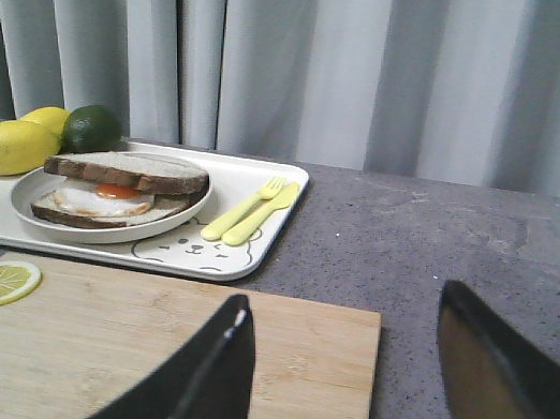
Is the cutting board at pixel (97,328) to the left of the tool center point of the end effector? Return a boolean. True
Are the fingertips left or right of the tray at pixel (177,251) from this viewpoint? Right.
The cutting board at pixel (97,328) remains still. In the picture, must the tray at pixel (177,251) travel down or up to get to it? Down.
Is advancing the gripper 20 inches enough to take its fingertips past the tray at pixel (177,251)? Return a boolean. True
